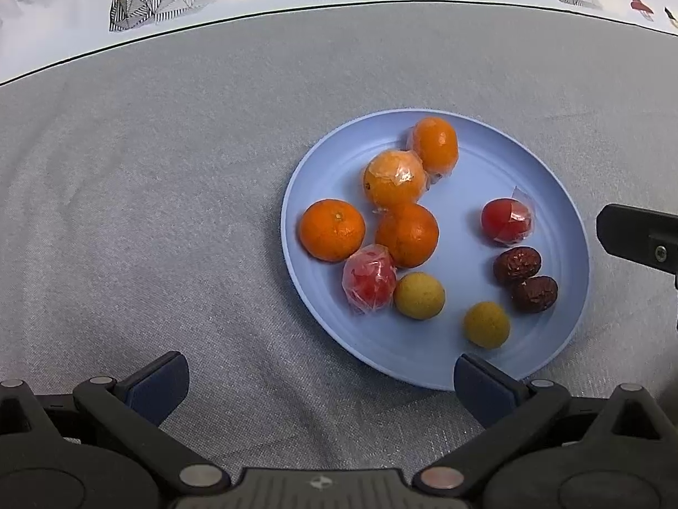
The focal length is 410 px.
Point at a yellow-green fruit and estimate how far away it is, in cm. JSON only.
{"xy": [420, 298], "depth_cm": 21.9}
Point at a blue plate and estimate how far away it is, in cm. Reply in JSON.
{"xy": [417, 352], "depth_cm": 21.7}
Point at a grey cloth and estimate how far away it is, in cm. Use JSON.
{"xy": [86, 215], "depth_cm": 25.8}
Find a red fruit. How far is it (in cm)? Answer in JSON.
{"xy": [506, 220], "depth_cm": 23.8}
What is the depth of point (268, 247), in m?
0.250
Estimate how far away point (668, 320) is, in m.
0.229
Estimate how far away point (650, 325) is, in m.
0.227
